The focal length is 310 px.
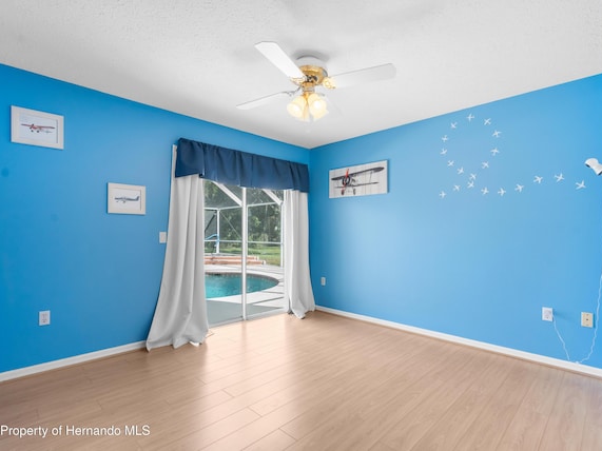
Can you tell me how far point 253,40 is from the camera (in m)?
2.16

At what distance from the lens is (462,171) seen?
3.38 metres

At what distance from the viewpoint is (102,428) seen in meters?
1.88

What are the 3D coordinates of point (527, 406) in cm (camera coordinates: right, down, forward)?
(157, 126, 219)

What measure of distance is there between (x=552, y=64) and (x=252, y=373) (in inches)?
137

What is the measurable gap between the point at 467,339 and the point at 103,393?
133 inches

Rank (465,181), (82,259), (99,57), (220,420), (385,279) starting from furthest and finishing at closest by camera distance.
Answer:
(385,279)
(465,181)
(82,259)
(99,57)
(220,420)

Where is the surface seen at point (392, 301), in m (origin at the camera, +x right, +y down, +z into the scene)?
(1.14, 0.96, 3.91)

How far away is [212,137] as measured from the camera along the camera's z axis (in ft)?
12.3

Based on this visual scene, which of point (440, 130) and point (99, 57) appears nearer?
point (99, 57)

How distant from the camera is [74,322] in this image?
2732mm

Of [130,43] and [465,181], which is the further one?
[465,181]

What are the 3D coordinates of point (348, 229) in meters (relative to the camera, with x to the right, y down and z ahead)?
(0.67, 0.05, 4.41)

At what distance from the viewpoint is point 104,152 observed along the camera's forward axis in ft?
9.62

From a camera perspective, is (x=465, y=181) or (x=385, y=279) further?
(x=385, y=279)

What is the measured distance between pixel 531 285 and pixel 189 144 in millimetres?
3740

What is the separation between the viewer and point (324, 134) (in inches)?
167

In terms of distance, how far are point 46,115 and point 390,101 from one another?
124 inches

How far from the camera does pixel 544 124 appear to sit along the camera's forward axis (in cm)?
290

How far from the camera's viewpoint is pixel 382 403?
2.20 m

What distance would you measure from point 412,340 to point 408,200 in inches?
63.6

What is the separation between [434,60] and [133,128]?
112 inches

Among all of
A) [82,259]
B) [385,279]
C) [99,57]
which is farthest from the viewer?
[385,279]
